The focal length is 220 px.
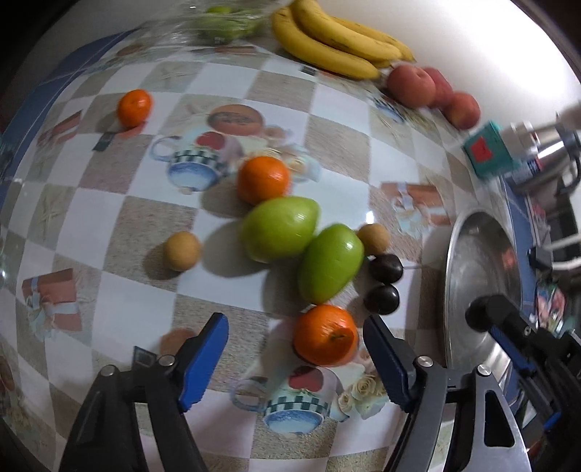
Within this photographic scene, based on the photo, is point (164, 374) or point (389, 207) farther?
point (389, 207)

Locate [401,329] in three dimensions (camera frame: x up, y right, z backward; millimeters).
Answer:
(-64, 92, -169)

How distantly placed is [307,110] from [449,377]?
0.23 metres

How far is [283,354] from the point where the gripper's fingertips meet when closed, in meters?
0.04

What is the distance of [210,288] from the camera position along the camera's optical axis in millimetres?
140

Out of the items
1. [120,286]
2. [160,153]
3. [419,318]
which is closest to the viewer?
[120,286]

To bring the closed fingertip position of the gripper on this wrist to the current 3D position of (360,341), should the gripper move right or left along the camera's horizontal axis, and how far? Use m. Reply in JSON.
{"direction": "right", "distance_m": 0.052}

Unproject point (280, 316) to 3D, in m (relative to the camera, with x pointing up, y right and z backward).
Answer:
(-0.041, -0.009, -0.148)

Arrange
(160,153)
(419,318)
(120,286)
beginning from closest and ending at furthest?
(120,286), (160,153), (419,318)

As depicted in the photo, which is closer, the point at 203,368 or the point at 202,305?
the point at 203,368

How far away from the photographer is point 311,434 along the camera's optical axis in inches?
5.25

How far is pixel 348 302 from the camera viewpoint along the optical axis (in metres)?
0.16

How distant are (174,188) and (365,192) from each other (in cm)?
15.9

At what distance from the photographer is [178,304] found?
13.2cm

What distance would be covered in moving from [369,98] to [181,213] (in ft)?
0.83

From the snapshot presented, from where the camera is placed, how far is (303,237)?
130mm

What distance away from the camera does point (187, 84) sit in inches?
6.43

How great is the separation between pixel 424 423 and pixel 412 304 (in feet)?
0.50

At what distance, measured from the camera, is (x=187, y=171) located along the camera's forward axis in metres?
0.15

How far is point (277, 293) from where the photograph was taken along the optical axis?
0.15m

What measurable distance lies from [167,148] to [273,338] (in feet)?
0.57

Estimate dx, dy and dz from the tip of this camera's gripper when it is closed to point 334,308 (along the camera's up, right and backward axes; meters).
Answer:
(0.002, 0.025, -0.002)

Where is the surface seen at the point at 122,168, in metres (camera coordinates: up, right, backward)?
(0.073, -0.144, -0.136)

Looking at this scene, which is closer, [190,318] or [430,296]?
[190,318]

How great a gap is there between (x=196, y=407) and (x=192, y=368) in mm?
88

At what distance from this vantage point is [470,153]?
0.854 feet

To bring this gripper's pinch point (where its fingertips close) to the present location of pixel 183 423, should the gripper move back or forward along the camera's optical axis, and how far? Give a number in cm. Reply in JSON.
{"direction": "back", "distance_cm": 8.7}
